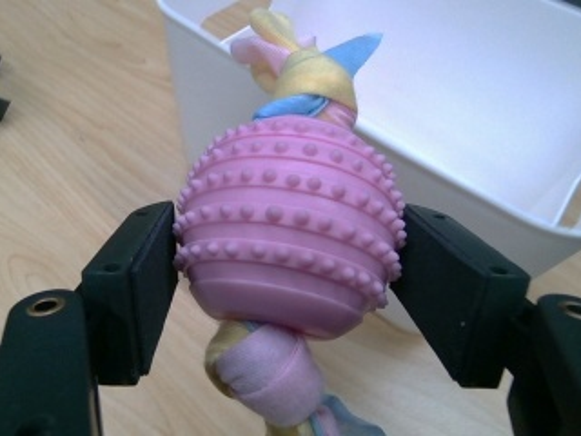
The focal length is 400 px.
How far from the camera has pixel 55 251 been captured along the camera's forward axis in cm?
27.7

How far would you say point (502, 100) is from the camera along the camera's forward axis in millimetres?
303

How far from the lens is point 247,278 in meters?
0.070

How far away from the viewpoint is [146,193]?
1.036 ft

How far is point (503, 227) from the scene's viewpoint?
16.7cm

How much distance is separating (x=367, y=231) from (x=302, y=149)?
0.020m

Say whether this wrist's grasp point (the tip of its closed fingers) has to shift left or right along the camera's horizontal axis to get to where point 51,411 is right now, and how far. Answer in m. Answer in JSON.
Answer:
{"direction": "left", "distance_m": 0.026}

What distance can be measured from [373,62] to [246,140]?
0.305m

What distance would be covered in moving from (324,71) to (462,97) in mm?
269

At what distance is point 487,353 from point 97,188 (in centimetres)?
31.2

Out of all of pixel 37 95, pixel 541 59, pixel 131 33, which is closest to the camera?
pixel 541 59

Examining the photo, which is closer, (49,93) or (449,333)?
(449,333)

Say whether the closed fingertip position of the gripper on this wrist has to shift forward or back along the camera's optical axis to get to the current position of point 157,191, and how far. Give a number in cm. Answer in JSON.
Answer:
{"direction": "forward", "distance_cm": 20.5}

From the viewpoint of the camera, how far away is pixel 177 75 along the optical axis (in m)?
0.236

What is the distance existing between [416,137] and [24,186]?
1.110ft

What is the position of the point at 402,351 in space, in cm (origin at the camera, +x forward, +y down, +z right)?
(27.2, 8.9, 7.4)

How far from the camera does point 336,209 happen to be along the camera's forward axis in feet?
0.239

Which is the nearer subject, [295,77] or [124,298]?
[124,298]

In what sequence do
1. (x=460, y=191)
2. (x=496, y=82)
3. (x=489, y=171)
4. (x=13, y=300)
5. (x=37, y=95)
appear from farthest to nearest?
(x=37, y=95), (x=489, y=171), (x=496, y=82), (x=13, y=300), (x=460, y=191)

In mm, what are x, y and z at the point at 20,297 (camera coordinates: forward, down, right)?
(254, 55, -186)

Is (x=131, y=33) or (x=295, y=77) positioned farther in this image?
(x=131, y=33)

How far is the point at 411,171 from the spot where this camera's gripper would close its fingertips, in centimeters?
8.0

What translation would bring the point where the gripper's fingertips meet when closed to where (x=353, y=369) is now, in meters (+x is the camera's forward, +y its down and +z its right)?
(0.148, 0.092, 0.042)

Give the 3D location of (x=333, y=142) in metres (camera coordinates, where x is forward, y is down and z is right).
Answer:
(0.077, -0.015, 0.008)

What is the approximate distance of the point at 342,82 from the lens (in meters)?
0.090

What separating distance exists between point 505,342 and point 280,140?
0.180 feet

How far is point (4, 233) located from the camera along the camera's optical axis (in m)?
0.279
